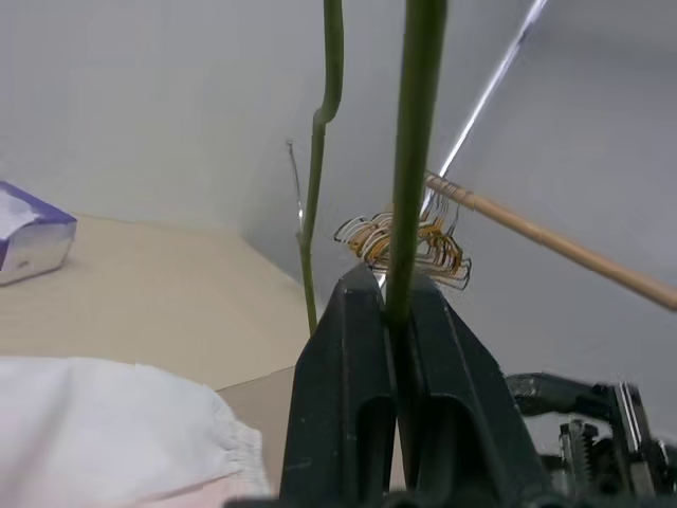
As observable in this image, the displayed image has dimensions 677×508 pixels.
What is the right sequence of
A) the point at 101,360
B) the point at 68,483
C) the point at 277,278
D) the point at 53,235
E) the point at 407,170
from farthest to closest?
the point at 277,278, the point at 53,235, the point at 101,360, the point at 68,483, the point at 407,170

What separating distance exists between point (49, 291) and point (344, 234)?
444mm

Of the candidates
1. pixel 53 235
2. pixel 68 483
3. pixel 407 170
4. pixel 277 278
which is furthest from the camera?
pixel 277 278

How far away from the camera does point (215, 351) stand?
1.492 feet

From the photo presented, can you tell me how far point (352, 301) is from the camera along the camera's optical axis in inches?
2.94

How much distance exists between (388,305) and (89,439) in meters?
0.276

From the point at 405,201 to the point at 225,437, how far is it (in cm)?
30.5

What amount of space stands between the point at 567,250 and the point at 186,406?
63.1 centimetres

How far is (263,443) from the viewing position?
0.355 meters

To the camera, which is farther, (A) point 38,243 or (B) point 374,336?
(A) point 38,243

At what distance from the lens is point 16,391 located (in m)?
0.273

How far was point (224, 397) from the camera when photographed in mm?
391

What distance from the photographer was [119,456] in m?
0.262

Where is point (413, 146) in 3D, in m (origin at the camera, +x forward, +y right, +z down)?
(0.059, 0.011, -0.016)

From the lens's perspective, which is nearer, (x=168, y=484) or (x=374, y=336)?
(x=374, y=336)

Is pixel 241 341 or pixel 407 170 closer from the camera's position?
pixel 407 170

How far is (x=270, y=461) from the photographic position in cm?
34.0

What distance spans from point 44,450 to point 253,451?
0.137 m

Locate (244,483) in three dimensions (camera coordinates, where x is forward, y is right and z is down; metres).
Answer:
(0.287, -0.065, 0.157)

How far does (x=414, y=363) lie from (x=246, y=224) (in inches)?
33.88

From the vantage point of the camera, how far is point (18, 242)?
38.0cm

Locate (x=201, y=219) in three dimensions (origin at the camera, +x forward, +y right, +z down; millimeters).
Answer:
(793, -260, -70)

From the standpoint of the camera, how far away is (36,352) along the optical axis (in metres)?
0.325
